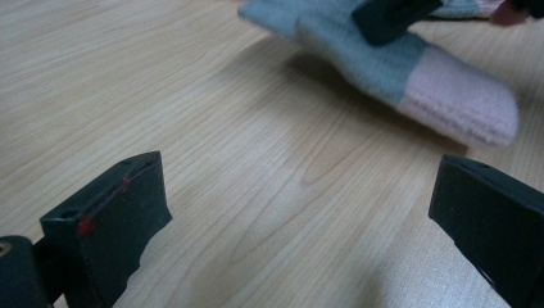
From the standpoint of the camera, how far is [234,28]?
0.244 meters

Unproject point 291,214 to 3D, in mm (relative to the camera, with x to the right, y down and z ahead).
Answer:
(9, 28, 129)

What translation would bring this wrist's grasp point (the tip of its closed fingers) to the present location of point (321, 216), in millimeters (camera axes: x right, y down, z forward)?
(13, 21, 15)

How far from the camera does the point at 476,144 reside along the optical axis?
0.476 feet

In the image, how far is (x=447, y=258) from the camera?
11.6 centimetres

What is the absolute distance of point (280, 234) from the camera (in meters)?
0.123

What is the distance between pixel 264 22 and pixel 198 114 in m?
0.068

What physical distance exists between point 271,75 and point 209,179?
3.79 inches

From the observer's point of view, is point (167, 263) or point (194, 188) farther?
point (194, 188)

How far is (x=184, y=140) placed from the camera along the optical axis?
0.522ft

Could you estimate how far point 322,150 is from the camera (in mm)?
154

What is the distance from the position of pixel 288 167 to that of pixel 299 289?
60 mm

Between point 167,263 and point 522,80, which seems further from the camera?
point 522,80

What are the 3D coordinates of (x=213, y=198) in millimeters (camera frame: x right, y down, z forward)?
(-28, 21, 135)

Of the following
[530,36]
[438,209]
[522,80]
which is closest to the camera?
[438,209]

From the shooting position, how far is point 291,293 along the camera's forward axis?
0.353 feet

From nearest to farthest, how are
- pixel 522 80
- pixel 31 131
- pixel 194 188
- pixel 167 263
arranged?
pixel 167 263, pixel 194 188, pixel 31 131, pixel 522 80

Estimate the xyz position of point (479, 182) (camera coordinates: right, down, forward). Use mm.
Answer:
(52, 7, 70)

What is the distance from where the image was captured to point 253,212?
0.426 ft

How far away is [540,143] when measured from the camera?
158 mm

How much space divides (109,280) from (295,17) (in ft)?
0.502

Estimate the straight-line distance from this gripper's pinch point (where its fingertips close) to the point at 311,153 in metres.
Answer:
0.042

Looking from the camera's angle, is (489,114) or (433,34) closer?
(489,114)

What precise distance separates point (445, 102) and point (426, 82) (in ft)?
0.046

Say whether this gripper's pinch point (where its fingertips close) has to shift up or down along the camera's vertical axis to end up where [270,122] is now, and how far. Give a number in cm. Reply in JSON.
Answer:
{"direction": "up", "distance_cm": 2.7}

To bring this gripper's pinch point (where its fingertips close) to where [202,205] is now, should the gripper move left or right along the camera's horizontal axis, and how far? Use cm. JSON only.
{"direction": "left", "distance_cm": 4.3}

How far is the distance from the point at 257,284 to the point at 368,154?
3.50 inches
